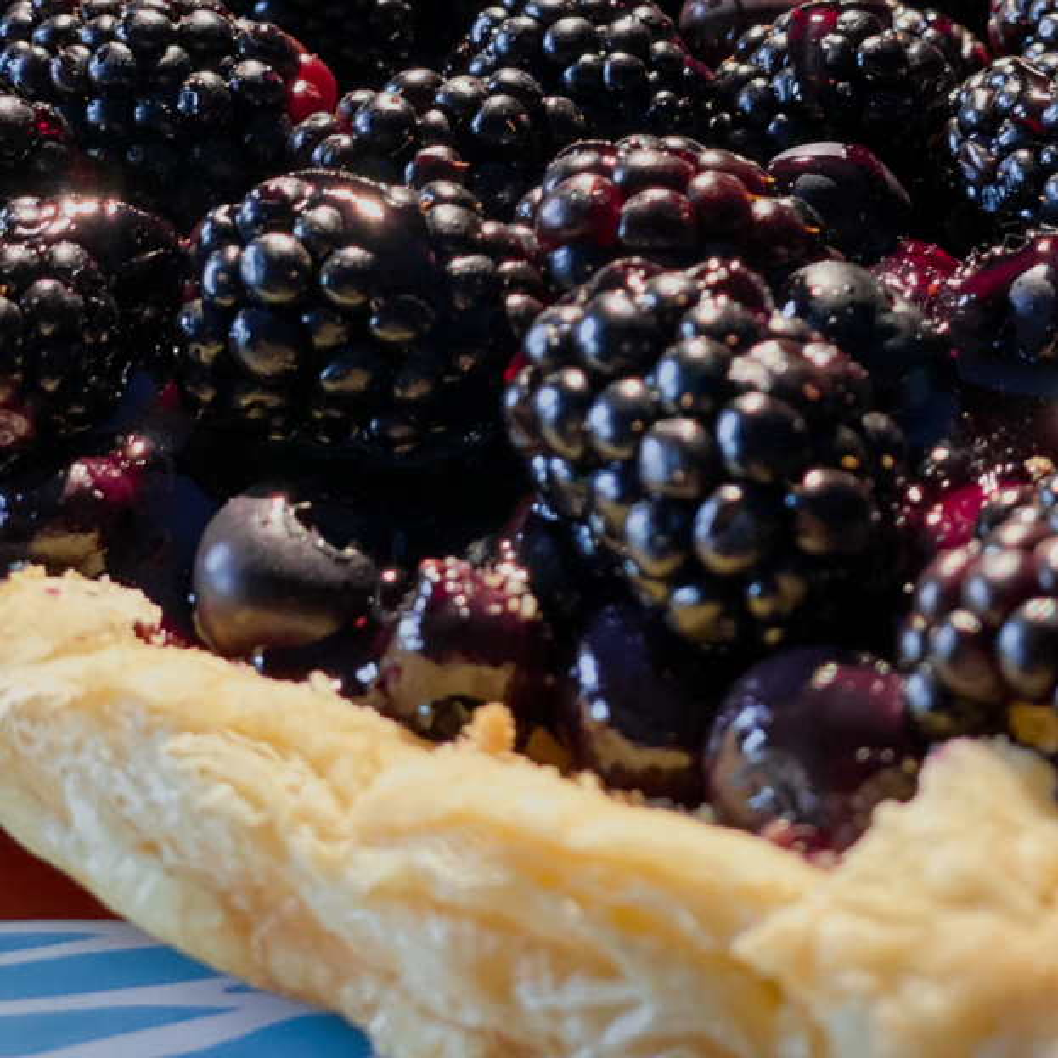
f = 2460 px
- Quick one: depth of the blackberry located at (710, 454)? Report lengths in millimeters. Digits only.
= 128
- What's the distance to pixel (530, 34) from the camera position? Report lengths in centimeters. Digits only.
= 16.4
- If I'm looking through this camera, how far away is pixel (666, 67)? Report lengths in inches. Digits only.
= 6.5
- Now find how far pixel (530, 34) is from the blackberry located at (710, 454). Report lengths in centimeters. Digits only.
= 4.6
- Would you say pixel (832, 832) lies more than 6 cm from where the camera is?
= yes
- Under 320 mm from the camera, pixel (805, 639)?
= yes
